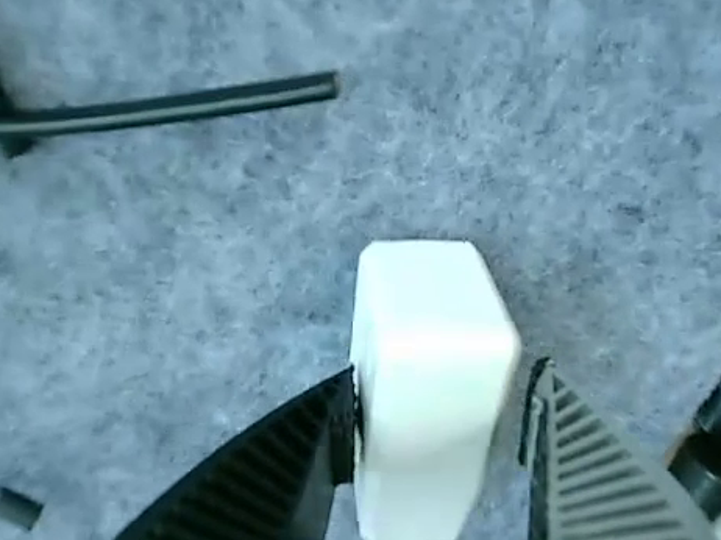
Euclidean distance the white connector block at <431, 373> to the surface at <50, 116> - 6.6 cm
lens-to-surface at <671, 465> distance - 15.1 cm
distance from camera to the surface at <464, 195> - 12.0 cm
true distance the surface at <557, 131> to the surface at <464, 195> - 1.8 cm
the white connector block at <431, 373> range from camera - 10.2 cm
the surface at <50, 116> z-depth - 10.4 cm
